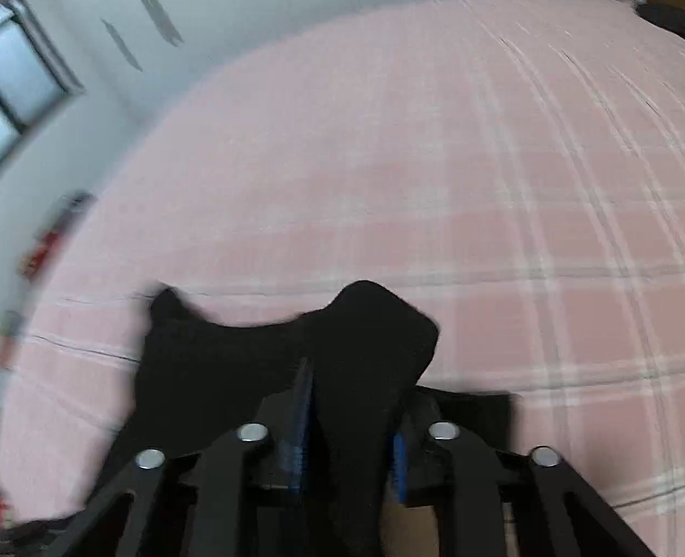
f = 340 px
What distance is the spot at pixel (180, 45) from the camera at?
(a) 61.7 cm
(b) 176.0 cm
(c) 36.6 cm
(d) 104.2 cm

b

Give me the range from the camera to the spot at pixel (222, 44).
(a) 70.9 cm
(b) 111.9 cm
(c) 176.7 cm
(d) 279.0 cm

c

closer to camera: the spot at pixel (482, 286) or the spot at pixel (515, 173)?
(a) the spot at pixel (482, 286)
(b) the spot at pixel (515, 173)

a

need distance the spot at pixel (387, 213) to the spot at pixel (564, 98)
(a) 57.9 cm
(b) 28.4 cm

b

